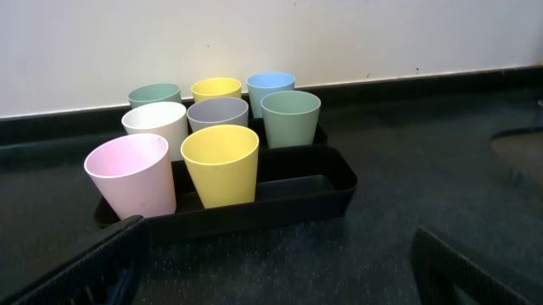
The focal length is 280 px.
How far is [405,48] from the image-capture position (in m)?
0.483

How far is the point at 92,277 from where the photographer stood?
77 millimetres

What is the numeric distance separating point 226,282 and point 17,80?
1.512ft

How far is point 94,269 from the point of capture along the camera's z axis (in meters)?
0.077

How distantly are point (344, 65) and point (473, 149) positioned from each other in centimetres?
23.5

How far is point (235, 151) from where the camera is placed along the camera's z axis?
0.291m

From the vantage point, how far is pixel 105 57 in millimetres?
423

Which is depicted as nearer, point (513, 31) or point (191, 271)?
point (191, 271)

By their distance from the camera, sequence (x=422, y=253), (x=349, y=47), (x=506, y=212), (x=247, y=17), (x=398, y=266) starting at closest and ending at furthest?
(x=422, y=253) < (x=398, y=266) < (x=506, y=212) < (x=247, y=17) < (x=349, y=47)

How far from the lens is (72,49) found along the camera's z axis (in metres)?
0.413

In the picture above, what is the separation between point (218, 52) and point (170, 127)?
0.564ft

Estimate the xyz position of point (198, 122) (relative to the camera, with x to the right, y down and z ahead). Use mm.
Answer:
(-76, -35, 317)

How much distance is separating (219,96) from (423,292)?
1.048ft

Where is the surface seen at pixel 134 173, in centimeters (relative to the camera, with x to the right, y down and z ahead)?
(-10.9, 1.7, 22.9)

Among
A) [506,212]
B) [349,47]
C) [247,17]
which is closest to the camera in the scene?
[506,212]

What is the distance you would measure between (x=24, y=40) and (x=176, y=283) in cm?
42.5

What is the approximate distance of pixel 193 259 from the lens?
26.0cm

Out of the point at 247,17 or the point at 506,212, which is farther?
the point at 247,17

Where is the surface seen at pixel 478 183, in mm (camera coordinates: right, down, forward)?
(259, 37, 330)

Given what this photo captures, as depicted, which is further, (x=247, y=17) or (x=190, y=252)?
(x=247, y=17)

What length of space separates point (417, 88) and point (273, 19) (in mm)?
304

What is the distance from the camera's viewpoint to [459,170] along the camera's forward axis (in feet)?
1.152

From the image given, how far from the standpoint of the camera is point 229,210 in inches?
10.29
